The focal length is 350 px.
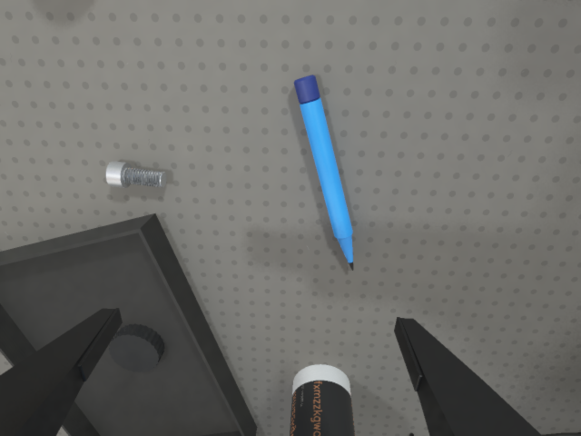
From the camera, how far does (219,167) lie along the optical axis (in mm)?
216

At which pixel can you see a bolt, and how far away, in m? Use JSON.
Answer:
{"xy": [132, 175], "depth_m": 0.209}

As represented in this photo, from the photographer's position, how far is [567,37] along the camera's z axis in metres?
0.176

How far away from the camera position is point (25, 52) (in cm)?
19.5

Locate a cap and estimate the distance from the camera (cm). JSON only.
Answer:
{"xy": [137, 348], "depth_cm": 26.6}

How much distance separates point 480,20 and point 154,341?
291mm

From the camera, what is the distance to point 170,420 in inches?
12.51

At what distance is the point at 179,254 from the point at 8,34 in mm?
157

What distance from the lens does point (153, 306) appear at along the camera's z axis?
26.3cm

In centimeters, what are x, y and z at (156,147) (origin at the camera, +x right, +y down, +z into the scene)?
(-8.1, -4.3, 21.4)

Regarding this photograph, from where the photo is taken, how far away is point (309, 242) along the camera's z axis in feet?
0.769

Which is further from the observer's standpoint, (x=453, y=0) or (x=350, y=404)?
(x=350, y=404)

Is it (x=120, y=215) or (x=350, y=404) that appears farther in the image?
(x=350, y=404)

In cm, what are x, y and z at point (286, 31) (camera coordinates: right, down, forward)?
(-0.2, -9.7, 18.2)

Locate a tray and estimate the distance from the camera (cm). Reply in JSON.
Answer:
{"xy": [142, 300], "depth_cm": 26.1}

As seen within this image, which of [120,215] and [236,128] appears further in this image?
[120,215]

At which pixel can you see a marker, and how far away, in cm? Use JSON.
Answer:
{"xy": [325, 162], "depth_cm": 19.8}

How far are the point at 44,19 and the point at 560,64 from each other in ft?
0.892

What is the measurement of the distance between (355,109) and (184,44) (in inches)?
3.90

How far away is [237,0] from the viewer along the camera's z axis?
0.584 feet

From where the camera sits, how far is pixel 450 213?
0.720ft
